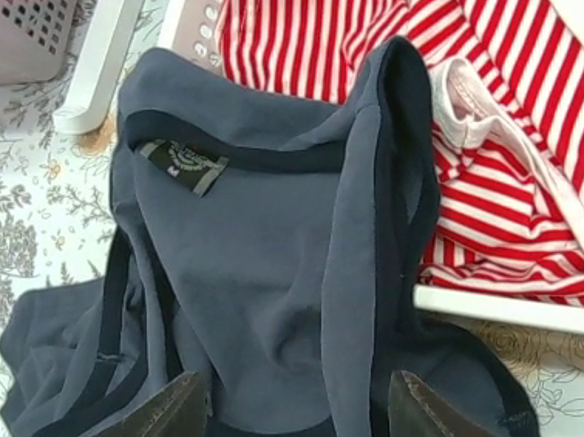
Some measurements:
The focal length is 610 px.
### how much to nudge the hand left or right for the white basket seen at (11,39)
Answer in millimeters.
left: 224 millimeters

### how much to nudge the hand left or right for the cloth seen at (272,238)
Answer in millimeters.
left: 14 millimeters

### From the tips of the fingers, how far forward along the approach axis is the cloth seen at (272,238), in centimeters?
13.9 centimeters

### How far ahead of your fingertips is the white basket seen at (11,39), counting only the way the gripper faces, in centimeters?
37.5 centimeters

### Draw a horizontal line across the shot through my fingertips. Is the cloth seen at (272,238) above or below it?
above

